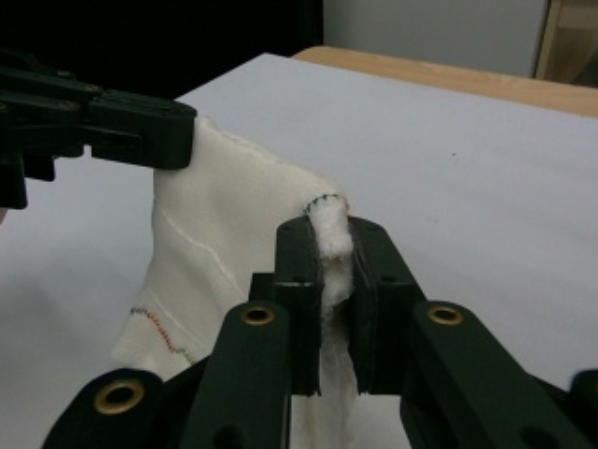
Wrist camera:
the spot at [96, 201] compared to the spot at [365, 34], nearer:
the spot at [96, 201]
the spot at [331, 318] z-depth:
9.4 cm
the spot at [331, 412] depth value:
10.0 cm
